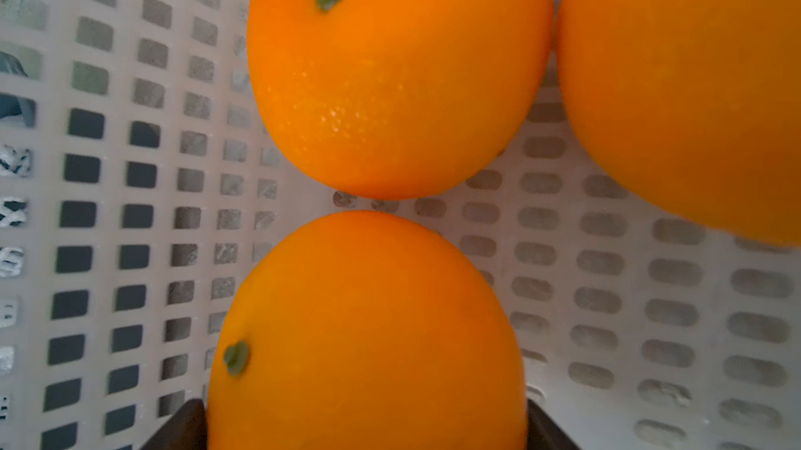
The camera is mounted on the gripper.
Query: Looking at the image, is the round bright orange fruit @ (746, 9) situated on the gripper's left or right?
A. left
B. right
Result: B.
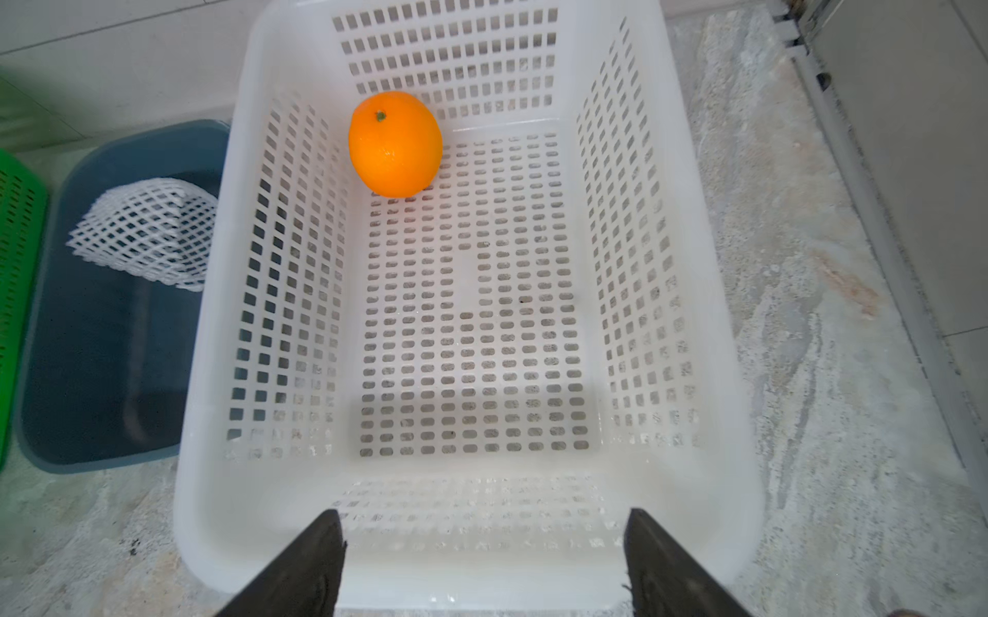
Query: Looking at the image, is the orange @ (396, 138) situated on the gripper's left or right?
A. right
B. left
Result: B.
